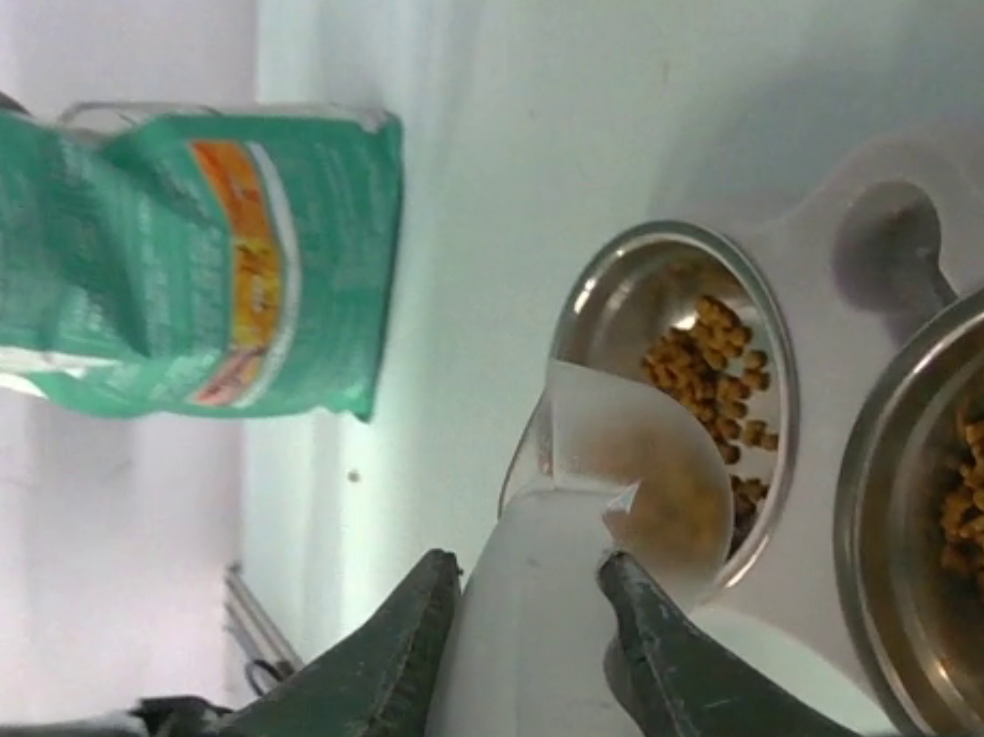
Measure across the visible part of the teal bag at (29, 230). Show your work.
Physical span ≈ 12.7 cm
Opposite edges: (17, 388), (38, 124)
Span in the image = sqrt((38 - 17)^2 + (388 - 124)^2) = 265 px
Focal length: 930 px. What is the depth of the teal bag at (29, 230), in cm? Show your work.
Depth = focal length * physical span / span in the image = 930 * 12.7 / 265 = 44.6 cm
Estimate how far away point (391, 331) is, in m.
0.62
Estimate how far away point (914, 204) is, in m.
0.24
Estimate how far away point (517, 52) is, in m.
0.48
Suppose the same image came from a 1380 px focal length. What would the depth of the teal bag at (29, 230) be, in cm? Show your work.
Depth = focal length * physical span / span in the image = 1380 * 12.7 / 265 = 66.1 cm
